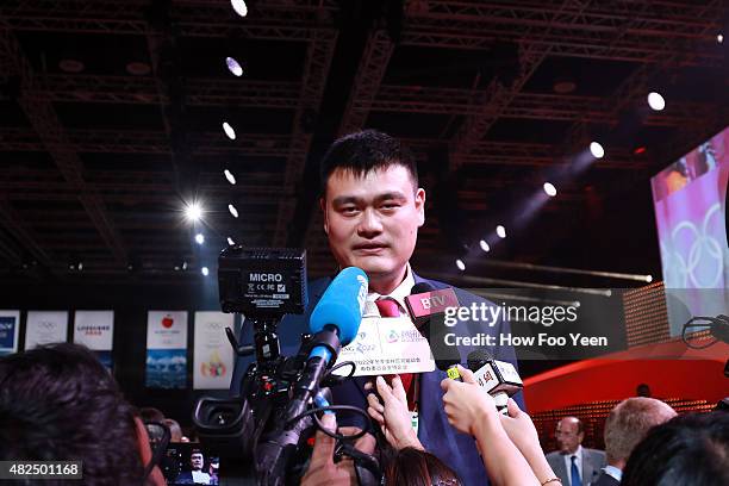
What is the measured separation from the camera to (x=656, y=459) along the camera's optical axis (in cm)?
91

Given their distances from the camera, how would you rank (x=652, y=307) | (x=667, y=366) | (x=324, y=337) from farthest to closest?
(x=667, y=366)
(x=652, y=307)
(x=324, y=337)

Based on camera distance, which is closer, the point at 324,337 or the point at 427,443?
the point at 324,337

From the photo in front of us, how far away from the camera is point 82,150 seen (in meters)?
9.80

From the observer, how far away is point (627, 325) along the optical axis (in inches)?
80.4

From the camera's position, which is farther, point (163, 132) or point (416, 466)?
point (163, 132)

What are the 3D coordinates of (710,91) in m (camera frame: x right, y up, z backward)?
(3.97, 1.74, -8.91)

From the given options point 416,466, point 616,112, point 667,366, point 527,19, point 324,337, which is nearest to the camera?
point 324,337

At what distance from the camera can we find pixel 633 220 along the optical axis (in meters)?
10.2

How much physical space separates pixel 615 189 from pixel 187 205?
20.0 feet

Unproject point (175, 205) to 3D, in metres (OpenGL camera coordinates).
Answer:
(-2.88, 0.57, -11.85)

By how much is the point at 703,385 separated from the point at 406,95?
6.40m

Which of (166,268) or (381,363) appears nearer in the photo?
(381,363)

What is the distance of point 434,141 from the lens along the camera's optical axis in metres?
10.2

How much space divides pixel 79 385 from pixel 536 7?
23.3 feet

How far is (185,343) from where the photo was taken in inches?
592

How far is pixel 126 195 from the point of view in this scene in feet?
38.3

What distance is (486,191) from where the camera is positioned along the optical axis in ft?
39.5

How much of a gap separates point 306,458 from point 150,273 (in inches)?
568

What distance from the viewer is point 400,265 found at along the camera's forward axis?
1.69m

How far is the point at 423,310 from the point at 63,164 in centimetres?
951

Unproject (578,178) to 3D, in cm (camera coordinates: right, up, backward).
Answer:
(291, 88, -1055)

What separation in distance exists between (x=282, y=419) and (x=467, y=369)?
0.59m
